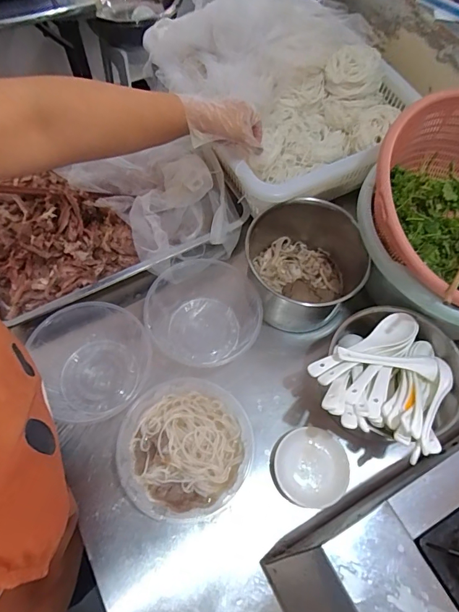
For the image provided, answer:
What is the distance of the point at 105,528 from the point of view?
0.498 m

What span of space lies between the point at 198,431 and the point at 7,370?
0.262 m

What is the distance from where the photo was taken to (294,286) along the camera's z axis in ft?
2.127

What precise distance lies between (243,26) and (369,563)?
76.6cm

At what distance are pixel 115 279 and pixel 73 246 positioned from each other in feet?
0.313

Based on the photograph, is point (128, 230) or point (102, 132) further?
point (128, 230)

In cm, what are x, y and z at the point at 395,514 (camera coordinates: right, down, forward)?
(17.0, 21.3, 41.0)

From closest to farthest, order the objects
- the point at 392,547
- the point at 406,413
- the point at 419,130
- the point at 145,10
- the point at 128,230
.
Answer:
1. the point at 392,547
2. the point at 406,413
3. the point at 419,130
4. the point at 128,230
5. the point at 145,10

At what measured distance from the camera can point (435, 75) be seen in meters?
0.706

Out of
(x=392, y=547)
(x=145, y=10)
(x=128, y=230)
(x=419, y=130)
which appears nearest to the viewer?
(x=392, y=547)

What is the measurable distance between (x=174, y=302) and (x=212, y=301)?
0.199ft

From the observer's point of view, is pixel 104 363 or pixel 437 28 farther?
pixel 437 28

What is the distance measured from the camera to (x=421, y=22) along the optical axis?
2.269ft

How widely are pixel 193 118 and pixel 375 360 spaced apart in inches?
14.81

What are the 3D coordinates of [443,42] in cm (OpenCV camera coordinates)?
(35.8, -44.1, 67.2)

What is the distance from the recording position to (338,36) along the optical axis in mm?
732

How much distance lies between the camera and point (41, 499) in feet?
0.896

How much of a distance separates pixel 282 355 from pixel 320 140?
15.82 inches

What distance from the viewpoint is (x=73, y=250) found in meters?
0.636

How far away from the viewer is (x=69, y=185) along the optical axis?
668mm

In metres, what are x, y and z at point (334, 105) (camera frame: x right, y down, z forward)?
(0.185, -0.354, 0.709)

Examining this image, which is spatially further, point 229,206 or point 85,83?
point 229,206

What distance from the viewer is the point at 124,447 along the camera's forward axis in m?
0.475
